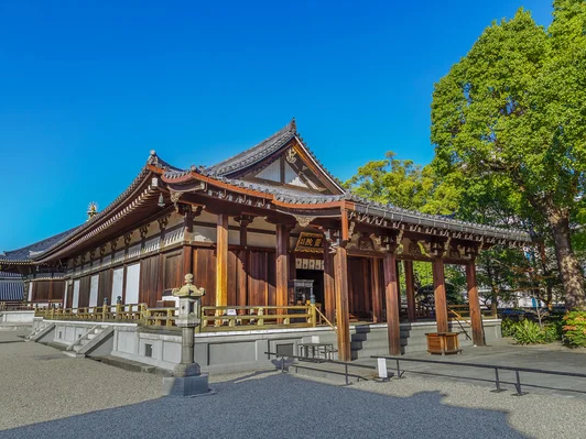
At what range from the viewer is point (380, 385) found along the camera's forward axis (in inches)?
378

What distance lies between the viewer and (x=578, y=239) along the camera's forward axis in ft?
65.2

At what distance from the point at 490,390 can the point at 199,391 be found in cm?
612

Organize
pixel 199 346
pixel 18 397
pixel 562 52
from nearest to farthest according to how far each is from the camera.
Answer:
1. pixel 18 397
2. pixel 199 346
3. pixel 562 52

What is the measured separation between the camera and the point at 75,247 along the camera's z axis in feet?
76.9

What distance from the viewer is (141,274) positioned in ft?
60.7

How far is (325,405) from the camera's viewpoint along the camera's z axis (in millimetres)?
7845

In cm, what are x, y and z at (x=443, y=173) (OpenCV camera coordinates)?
(807, -248, 2268)

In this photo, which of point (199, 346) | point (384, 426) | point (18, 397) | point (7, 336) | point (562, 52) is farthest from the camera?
point (7, 336)

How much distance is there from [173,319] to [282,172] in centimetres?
928

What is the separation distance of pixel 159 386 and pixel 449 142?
58.4 ft

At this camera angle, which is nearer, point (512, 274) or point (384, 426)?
point (384, 426)

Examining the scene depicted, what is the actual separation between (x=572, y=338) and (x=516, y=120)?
8.97 m

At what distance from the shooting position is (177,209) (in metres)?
14.1

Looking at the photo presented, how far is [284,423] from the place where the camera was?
265 inches

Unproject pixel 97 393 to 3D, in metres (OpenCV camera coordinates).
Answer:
(-4.40, 3.92, 9.36)

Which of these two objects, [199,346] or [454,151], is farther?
[454,151]

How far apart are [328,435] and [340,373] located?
14.9 feet

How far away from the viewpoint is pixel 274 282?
16.3 metres

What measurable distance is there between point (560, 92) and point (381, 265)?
982 cm

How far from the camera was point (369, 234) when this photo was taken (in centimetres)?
1455

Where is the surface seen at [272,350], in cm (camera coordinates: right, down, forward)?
(-62, 398, 1273)

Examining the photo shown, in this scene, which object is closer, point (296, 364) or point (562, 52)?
point (296, 364)
